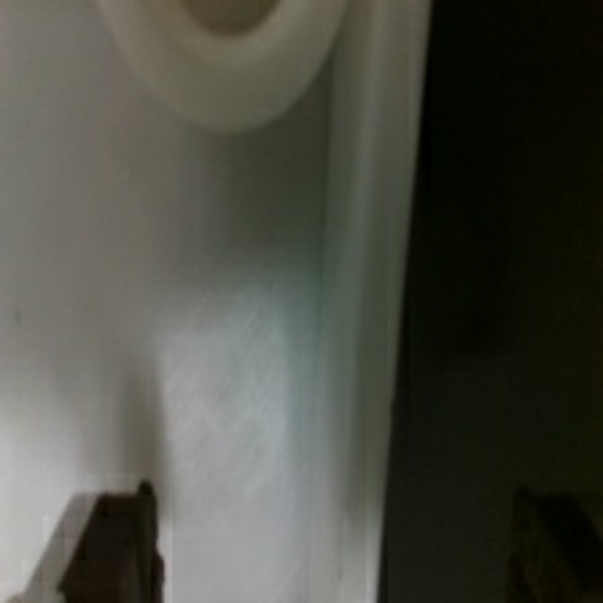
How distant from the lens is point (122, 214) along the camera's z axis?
83mm

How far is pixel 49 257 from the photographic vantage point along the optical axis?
82 mm

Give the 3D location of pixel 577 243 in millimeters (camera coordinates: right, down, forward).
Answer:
(65, -7, 102)

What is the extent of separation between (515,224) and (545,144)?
0.038ft

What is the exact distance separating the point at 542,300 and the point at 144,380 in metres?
0.093

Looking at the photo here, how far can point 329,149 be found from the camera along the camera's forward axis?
2.95 inches

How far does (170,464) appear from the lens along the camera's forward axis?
0.095 m

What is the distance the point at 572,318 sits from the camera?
106mm

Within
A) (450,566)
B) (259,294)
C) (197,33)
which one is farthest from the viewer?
(450,566)

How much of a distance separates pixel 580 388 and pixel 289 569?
79mm

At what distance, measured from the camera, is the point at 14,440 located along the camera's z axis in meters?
0.089

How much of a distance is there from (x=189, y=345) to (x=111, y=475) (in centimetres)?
2.4

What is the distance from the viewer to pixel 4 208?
7.9cm

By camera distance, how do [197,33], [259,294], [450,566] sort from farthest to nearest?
[450,566]
[259,294]
[197,33]

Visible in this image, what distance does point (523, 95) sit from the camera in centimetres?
9.2

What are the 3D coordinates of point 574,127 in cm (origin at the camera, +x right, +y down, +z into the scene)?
(6.0, -2.1, 9.5)

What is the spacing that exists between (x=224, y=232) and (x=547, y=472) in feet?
0.303

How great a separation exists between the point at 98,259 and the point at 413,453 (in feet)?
0.242

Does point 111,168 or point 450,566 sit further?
point 450,566

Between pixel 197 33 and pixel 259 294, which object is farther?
pixel 259 294

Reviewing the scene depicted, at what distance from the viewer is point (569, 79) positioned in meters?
0.093

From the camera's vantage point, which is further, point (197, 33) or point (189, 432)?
point (189, 432)

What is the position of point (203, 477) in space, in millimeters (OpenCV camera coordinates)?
(-23, 23, 97)
